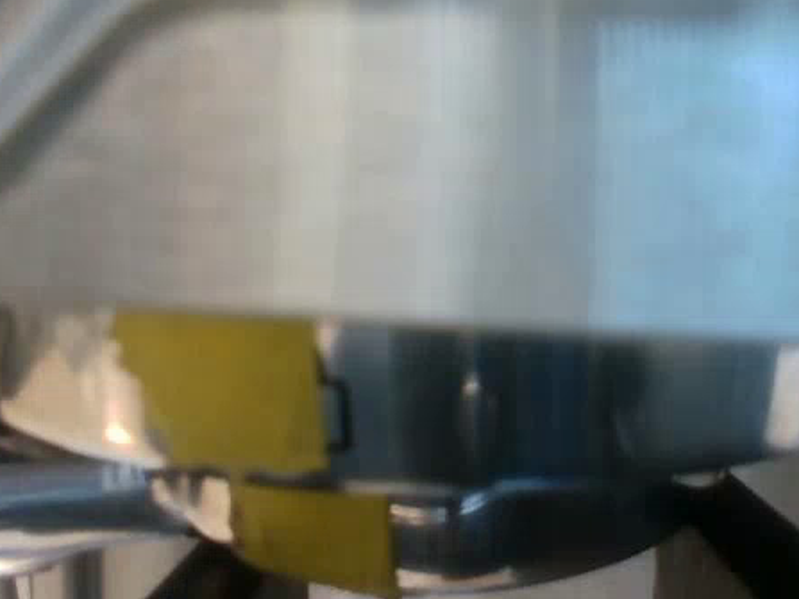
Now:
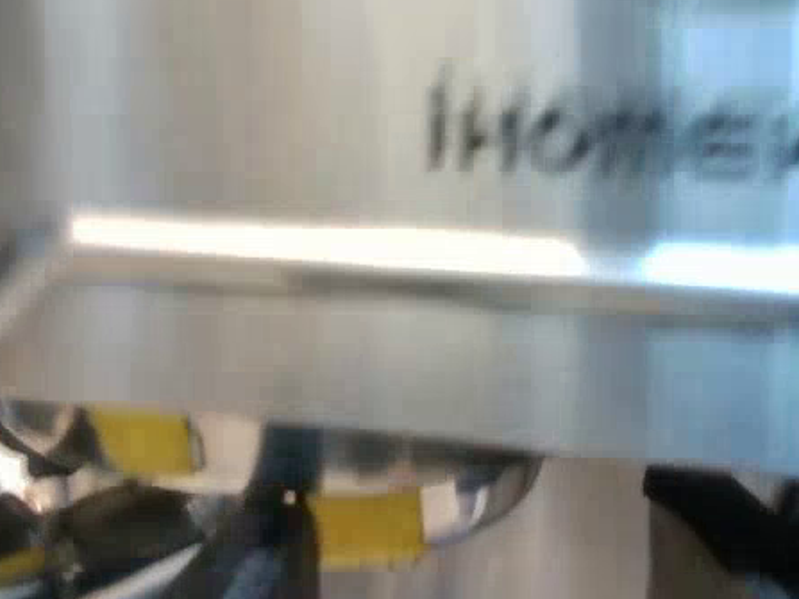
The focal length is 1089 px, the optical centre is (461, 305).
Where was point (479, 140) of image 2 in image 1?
out of view
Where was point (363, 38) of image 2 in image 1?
out of view
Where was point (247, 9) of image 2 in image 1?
out of view
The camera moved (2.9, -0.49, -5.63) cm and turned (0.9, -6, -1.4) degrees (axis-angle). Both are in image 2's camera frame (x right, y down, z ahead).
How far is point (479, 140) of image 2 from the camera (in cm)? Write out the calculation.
Match in image 1: out of view, so can't triangulate
Estimated depth: about 8.8 cm
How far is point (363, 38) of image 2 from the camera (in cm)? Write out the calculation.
Match in image 1: out of view, so can't triangulate
Estimated depth: about 8.8 cm
